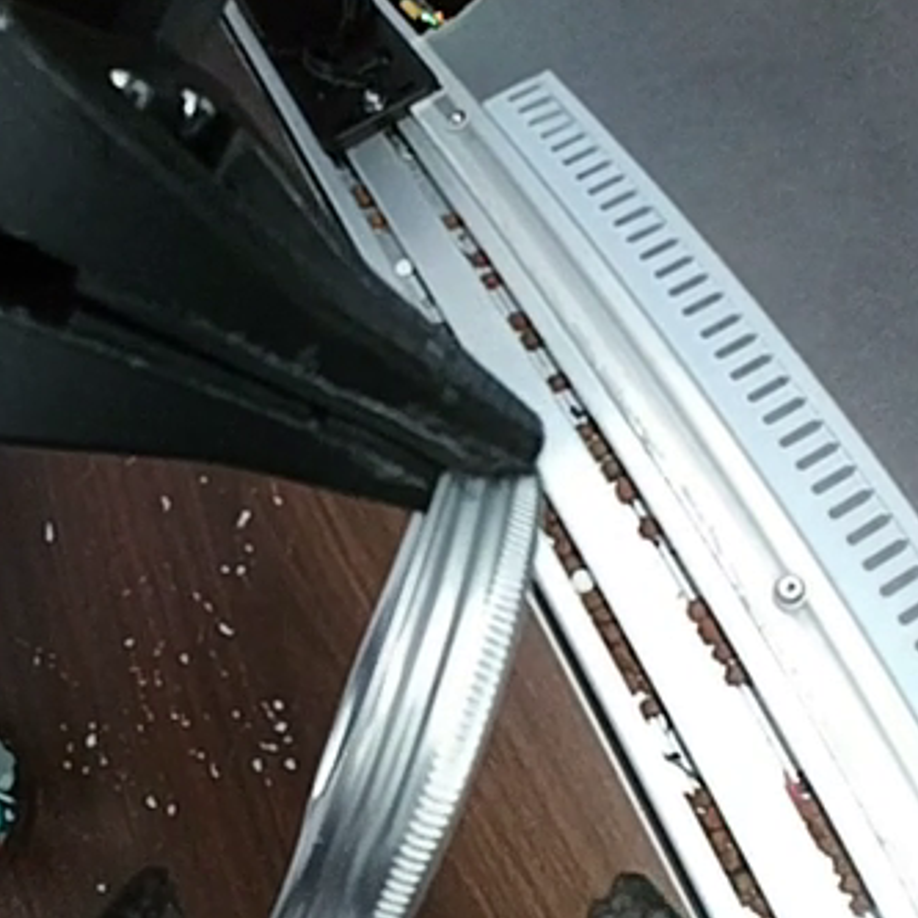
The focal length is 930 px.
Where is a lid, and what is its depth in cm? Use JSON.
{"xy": [398, 756], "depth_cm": 8.4}
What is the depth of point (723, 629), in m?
0.29
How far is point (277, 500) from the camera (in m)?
0.38
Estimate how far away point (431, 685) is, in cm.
8.6
